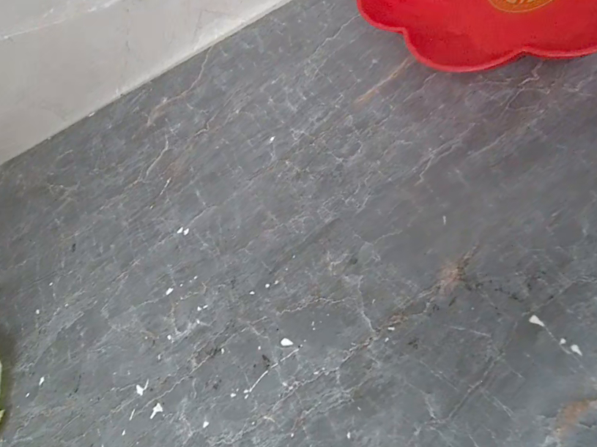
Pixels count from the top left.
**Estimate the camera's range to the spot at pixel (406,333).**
0.311 m

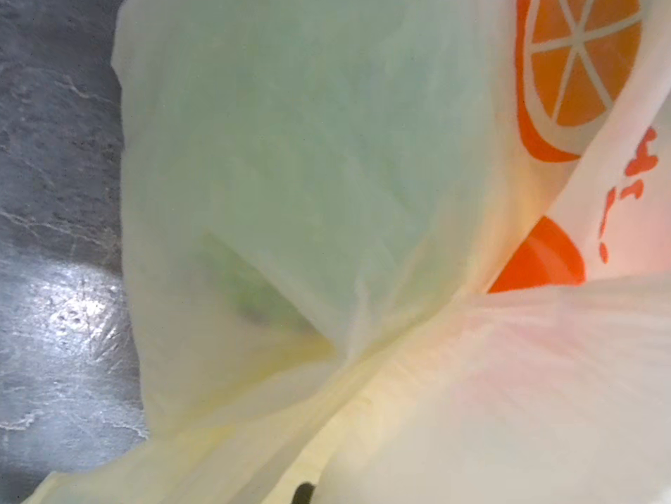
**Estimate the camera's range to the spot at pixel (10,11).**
0.094 m

